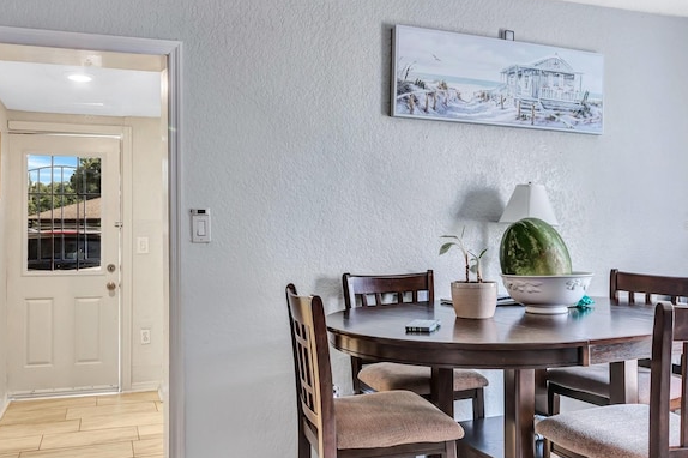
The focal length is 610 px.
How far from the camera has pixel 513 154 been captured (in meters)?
3.04

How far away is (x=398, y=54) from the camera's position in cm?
280

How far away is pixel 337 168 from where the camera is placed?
8.99 feet

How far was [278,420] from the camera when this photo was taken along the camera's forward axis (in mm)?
2633

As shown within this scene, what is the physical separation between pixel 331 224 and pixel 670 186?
1.96m

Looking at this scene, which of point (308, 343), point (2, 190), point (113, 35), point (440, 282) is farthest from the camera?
point (2, 190)

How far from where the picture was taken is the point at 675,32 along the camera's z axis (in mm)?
3400

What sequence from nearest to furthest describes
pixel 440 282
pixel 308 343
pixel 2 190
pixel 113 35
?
pixel 308 343
pixel 113 35
pixel 440 282
pixel 2 190

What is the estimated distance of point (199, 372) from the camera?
2524 mm

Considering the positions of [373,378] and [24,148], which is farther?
[24,148]

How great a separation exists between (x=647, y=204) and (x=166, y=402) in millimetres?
2640

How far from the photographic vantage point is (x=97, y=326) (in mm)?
4731

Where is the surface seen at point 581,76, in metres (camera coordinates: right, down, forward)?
(1.22, -0.78, 3.14)

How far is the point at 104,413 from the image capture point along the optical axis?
4.11 m

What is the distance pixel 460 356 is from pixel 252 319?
4.02ft

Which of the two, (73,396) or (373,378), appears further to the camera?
(73,396)

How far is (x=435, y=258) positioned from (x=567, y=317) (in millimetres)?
914

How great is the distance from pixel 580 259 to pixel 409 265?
0.96 m

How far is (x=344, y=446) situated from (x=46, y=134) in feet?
12.9

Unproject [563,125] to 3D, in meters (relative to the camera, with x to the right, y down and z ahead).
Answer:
(1.11, -0.53, 3.11)

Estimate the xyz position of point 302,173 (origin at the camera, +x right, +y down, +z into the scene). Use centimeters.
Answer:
(-18, -24, 269)

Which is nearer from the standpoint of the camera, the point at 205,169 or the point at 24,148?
the point at 205,169

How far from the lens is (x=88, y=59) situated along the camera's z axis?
2490 mm
